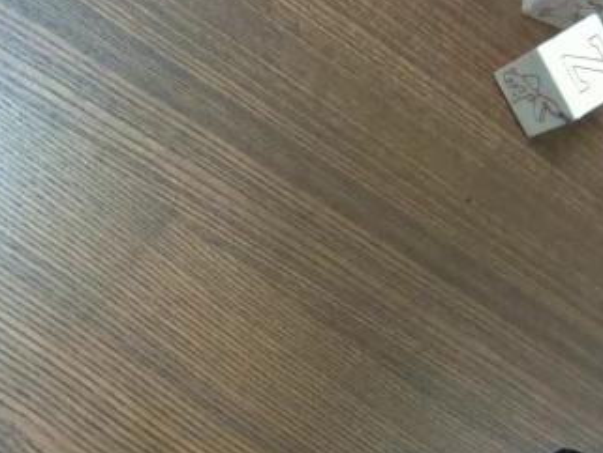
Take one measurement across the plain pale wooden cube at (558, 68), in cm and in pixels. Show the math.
True span ~ 3.0 cm
Opposite edges: (544, 44), (584, 114)
Apparent span = sqrt((584 - 544)**2 + (114 - 44)**2) = 81 px
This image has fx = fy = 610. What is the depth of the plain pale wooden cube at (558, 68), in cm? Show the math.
Depth = focal length * true span / apparent span = 610 * 3.0 / 81 = 22.6 cm
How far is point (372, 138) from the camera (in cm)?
24.2
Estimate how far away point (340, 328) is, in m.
0.24
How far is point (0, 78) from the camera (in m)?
0.22
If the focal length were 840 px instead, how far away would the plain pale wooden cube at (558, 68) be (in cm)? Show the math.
Depth = focal length * true span / apparent span = 840 * 3.0 / 81 = 31.1 cm
